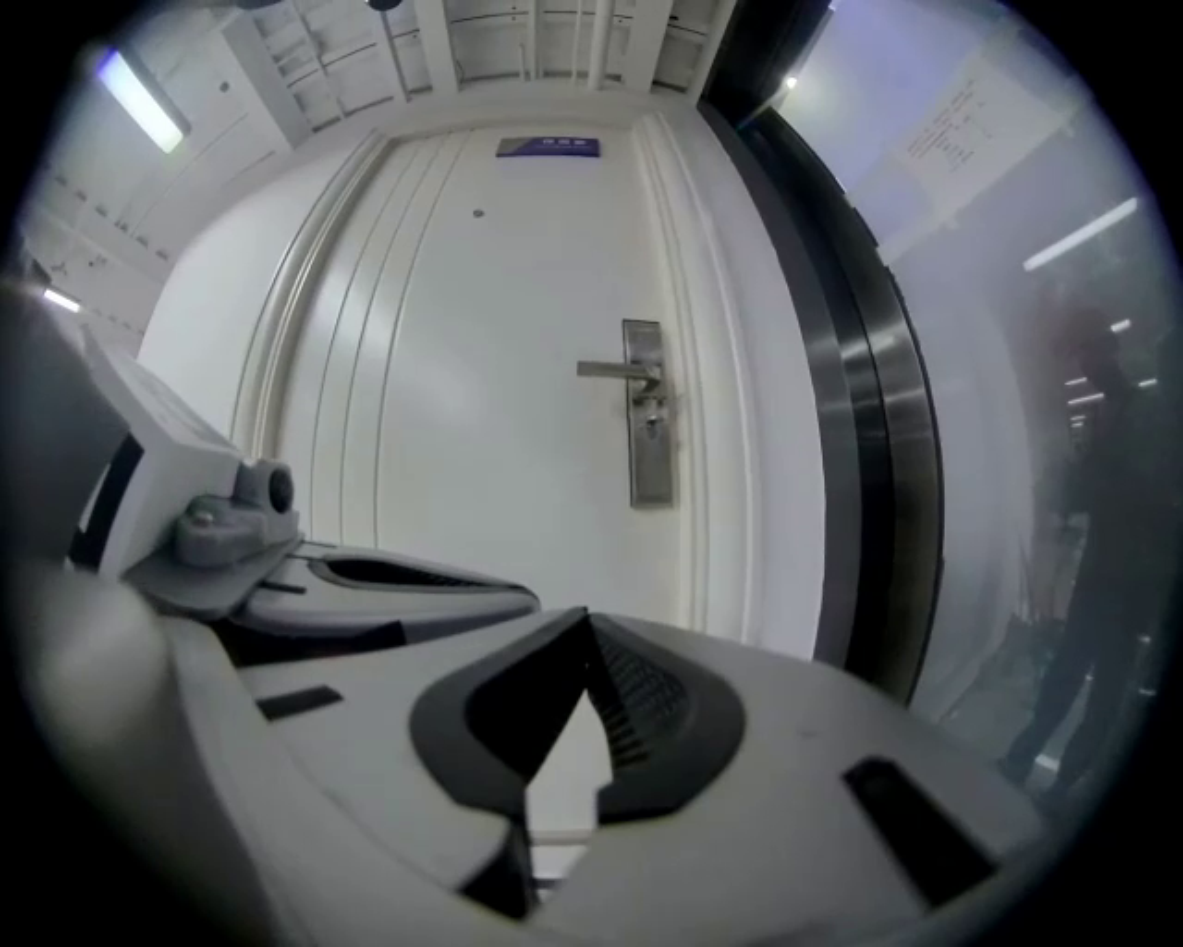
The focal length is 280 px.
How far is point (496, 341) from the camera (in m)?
0.444
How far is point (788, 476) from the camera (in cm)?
42.8
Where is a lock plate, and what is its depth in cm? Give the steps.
Location: (644, 435)
Edges: (626, 414), (672, 411)
Size in the image = √((672 − 626)² + (414 − 411)²) = 46 px
Physical size ≈ 7.7 cm
Depth = focal length × physical size ÷ size in the image = 280 × 7.7 ÷ 46 = 46.9 cm
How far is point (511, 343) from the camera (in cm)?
44.6
